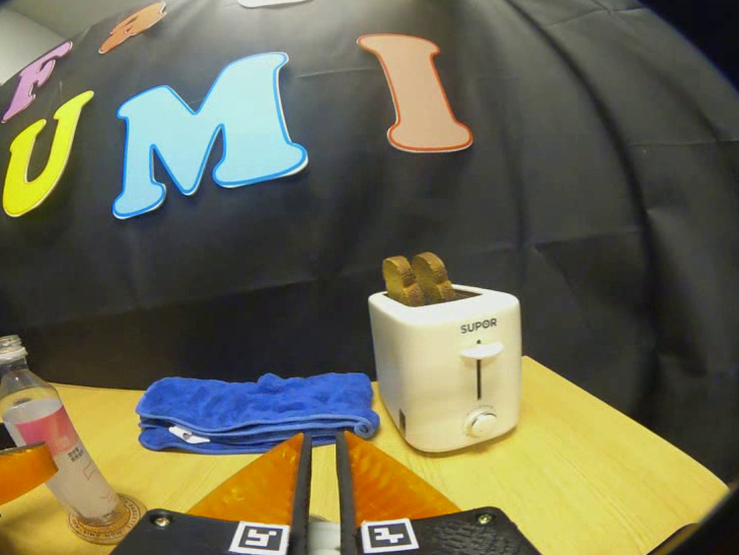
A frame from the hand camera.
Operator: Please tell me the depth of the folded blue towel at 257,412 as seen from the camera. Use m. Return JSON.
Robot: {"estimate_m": 0.333}
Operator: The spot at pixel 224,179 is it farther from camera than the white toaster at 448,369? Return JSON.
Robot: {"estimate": true}
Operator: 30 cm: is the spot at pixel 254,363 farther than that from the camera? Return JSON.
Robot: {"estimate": true}
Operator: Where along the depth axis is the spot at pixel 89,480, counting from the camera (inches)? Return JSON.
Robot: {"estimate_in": 4.9}
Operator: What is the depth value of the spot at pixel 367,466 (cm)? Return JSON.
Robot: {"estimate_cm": 10.6}
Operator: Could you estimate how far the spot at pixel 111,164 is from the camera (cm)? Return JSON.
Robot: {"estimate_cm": 41.1}
